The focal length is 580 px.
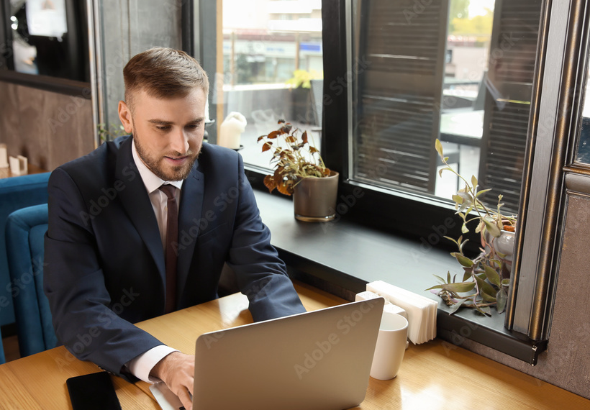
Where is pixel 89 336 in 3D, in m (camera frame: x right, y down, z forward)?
(-0.44, 0.29, 1.23)

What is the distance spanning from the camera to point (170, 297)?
1618 millimetres

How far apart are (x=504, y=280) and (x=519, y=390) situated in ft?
0.92

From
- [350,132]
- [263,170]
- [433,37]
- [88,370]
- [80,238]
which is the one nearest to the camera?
[88,370]

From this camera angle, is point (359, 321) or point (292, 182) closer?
point (359, 321)

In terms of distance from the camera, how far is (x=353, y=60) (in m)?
1.98

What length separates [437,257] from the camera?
1.73 m

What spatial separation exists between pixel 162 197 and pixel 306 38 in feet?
2.99

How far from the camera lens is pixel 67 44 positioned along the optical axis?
2735mm

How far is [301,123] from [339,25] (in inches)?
16.5

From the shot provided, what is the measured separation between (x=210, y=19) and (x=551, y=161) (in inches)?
70.7

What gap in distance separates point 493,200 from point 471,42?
1.44 feet

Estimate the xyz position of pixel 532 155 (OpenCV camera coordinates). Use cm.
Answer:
(47, -10, 116)

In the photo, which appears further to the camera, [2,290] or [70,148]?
[70,148]

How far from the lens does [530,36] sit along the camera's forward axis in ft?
4.86

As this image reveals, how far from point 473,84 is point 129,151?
37.6 inches

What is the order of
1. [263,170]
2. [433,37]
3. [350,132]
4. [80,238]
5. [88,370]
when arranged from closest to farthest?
[88,370] → [80,238] → [433,37] → [350,132] → [263,170]

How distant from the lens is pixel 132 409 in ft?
3.50

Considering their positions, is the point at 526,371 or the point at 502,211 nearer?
the point at 526,371

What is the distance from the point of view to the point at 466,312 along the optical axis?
1.36m

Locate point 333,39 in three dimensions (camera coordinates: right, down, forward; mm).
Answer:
(130, -559, 1984)

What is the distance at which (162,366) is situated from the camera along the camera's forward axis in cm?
115

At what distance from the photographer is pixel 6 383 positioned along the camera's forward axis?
114cm
